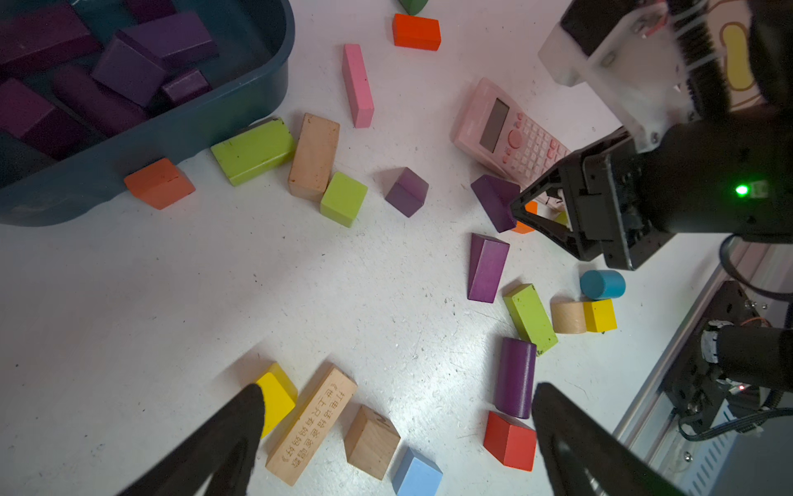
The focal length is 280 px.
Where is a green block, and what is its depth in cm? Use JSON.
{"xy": [260, 149], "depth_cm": 22.2}
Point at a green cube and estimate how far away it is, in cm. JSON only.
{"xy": [343, 200], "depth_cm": 22.0}
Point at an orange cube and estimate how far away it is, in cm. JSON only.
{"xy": [158, 184], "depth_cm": 18.6}
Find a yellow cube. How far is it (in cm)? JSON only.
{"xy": [279, 391], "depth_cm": 18.6}
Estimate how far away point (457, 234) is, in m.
0.277
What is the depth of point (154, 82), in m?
0.195
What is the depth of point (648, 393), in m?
0.313
